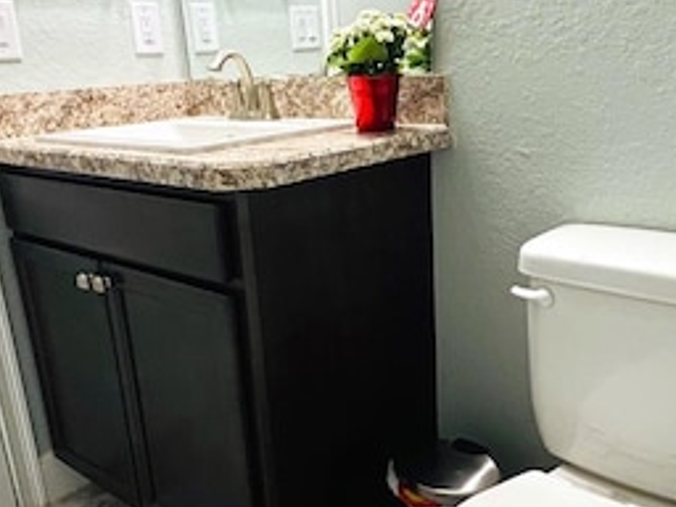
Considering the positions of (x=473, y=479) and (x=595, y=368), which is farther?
(x=473, y=479)

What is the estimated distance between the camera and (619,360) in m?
1.05

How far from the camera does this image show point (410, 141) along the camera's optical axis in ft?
4.37

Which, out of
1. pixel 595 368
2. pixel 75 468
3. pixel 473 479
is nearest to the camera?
pixel 595 368

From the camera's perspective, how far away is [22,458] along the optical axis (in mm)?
1735

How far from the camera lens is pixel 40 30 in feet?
5.45

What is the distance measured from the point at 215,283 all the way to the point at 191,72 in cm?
91

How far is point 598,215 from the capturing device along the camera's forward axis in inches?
48.8

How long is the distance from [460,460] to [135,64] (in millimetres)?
1200

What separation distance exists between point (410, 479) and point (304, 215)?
1.69 ft

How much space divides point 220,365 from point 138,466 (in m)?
0.44

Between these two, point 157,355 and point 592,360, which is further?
point 157,355

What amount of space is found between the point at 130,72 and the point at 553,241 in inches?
45.0

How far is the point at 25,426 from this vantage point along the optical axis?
172 centimetres

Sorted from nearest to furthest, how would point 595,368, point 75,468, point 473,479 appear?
point 595,368 < point 473,479 < point 75,468

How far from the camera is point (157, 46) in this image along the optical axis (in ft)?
6.07

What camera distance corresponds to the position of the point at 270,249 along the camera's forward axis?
44.5 inches

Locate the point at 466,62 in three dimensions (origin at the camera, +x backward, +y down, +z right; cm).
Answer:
(-136, -34, 24)

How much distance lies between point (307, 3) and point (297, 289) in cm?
85

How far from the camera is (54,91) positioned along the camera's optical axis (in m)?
1.69

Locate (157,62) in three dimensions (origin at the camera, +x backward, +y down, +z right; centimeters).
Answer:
(-186, -45, -43)

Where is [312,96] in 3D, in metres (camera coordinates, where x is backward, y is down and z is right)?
(-1.71, -0.35, -0.05)

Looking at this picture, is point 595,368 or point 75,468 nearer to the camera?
point 595,368
